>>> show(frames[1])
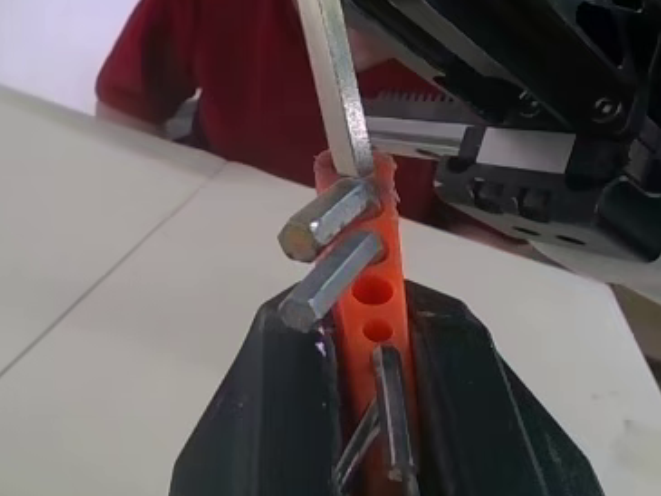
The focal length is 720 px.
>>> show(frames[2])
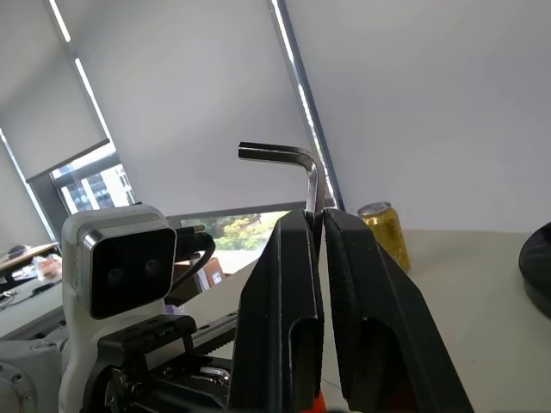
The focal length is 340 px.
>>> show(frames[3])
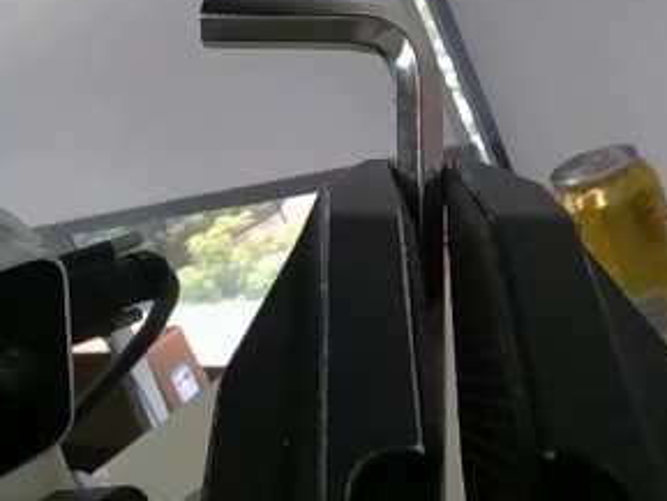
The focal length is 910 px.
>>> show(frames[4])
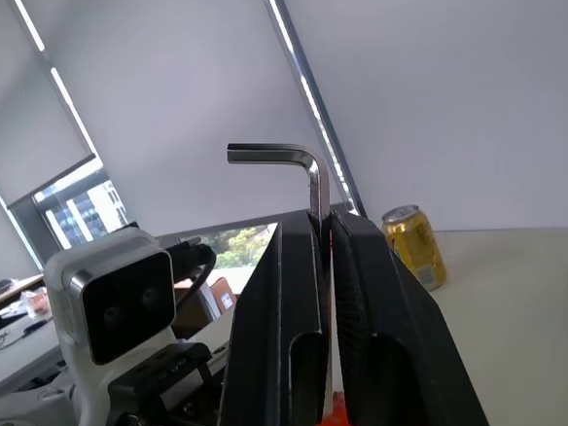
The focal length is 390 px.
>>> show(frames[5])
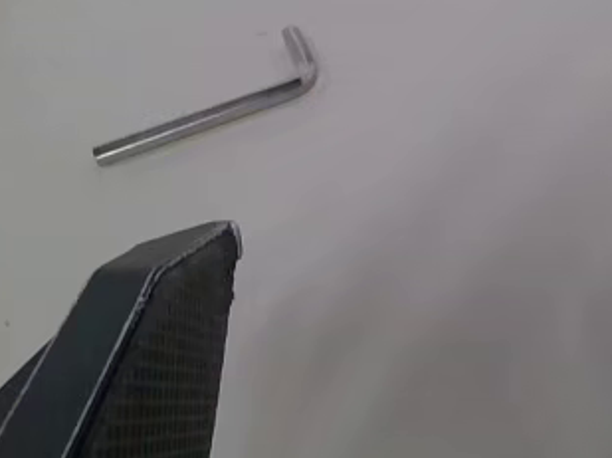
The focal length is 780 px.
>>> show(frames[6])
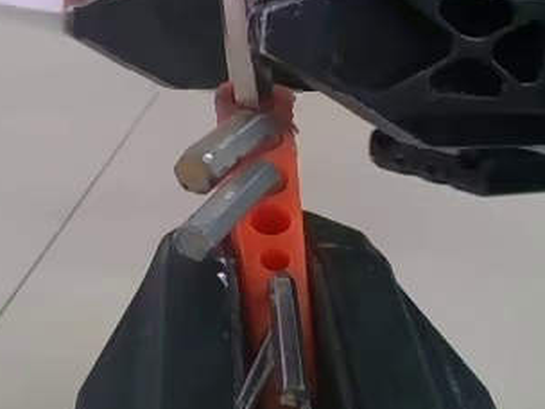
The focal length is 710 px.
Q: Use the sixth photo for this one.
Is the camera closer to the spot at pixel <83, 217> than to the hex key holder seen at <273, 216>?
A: No
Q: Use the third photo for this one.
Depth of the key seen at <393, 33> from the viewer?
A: 100 millimeters
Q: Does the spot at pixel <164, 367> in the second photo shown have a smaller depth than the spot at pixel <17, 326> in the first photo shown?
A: Yes
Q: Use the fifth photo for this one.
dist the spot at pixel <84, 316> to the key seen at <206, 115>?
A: 163 millimeters
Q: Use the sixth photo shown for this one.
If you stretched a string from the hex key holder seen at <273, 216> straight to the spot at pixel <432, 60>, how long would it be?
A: 36 millimeters
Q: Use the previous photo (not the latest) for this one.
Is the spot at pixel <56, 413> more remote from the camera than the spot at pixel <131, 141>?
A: No
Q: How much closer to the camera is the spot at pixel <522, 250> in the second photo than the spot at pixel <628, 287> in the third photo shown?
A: 123 millimeters
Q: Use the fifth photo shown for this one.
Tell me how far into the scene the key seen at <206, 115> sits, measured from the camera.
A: 231 millimeters
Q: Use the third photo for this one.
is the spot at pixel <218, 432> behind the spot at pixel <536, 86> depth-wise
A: No
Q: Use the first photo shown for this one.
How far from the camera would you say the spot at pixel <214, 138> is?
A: 879 millimeters
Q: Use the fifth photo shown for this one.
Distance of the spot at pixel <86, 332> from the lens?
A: 71 millimeters
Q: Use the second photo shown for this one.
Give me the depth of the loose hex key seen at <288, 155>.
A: 107 millimeters
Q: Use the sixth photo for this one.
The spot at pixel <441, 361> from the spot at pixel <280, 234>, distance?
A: 22 millimeters
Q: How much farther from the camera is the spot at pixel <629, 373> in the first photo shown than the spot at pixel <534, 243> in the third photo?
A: 474 millimeters
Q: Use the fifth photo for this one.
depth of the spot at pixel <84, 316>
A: 73 millimeters
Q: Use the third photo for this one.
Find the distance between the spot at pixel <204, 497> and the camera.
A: 62 millimeters
